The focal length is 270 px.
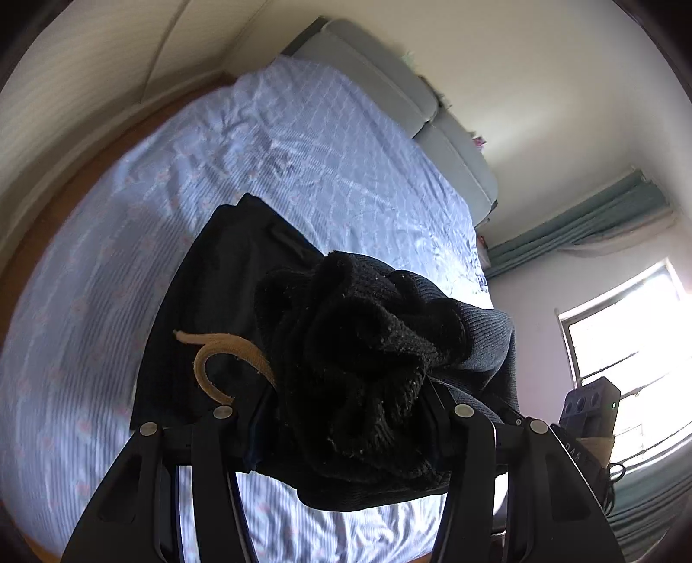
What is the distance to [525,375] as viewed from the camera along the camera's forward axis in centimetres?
169.5

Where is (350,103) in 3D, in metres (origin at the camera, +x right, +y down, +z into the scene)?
(0.035, -0.912, 1.038)

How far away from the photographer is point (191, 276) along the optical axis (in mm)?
284

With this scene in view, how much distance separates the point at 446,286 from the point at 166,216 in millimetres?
952

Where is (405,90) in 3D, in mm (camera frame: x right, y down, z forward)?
(388, -1261, 1256)

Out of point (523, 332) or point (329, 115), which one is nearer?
point (329, 115)

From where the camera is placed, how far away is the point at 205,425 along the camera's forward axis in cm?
6.7

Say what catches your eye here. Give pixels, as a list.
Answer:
- tan cord (229, 343)
- window (627, 347)

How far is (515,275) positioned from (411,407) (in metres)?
2.637

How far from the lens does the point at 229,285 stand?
302 mm

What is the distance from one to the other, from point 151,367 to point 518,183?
105.88 inches

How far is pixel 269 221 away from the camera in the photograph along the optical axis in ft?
1.154

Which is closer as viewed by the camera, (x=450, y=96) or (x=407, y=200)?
(x=407, y=200)

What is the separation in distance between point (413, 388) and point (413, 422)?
1.4 centimetres

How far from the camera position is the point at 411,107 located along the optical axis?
132.9 cm

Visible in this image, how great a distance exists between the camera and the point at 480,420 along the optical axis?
0.225ft

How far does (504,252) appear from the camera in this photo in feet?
7.386

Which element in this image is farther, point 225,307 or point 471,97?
point 471,97
